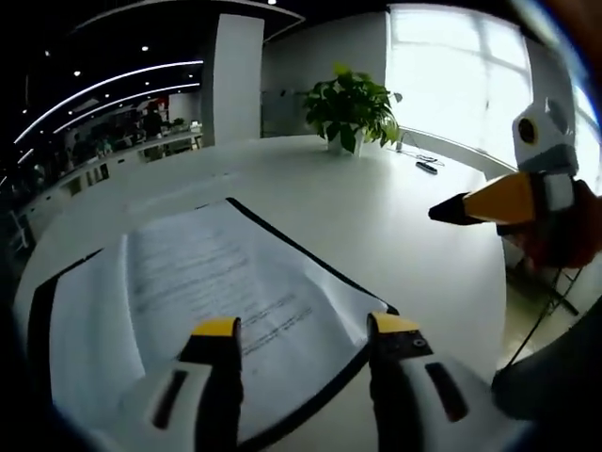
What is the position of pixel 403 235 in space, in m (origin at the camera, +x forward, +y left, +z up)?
(0.258, -0.142, -0.014)

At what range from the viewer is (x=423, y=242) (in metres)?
0.246

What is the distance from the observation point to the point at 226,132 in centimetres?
237.1

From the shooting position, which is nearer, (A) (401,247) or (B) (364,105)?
(A) (401,247)

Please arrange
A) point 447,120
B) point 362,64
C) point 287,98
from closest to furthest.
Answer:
point 447,120 → point 362,64 → point 287,98

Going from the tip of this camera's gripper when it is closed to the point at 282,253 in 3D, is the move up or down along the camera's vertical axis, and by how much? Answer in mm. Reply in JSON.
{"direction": "up", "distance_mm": 30}

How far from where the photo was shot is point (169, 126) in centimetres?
356.5

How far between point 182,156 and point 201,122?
2.401 metres

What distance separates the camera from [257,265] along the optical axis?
0.185 metres

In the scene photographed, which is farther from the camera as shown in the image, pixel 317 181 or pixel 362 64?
pixel 362 64

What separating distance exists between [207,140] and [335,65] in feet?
8.250

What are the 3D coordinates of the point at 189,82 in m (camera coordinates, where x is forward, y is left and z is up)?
(4.350, 3.726, 4.648)

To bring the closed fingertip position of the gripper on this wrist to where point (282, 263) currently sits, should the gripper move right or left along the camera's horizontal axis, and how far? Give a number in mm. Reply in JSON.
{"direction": "left", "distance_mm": 24}

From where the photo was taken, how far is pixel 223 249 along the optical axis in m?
0.204

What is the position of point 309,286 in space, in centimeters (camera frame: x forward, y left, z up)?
(16.2, -0.5, -5.1)

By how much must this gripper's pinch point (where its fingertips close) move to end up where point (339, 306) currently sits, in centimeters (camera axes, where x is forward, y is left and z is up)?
(2.7, -2.3, -0.4)

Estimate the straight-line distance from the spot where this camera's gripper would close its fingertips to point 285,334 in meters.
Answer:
0.025

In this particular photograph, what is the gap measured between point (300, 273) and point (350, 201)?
21.0 centimetres

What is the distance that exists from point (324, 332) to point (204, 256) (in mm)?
143

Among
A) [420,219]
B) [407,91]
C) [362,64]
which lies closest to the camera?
[420,219]

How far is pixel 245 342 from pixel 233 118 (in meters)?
2.880

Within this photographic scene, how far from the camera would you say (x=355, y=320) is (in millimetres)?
131

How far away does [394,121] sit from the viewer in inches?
24.33

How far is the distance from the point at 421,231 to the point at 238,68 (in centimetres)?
295.1

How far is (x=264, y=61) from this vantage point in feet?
9.614

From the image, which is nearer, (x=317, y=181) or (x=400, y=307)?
(x=400, y=307)

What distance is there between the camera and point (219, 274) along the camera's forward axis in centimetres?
16.9
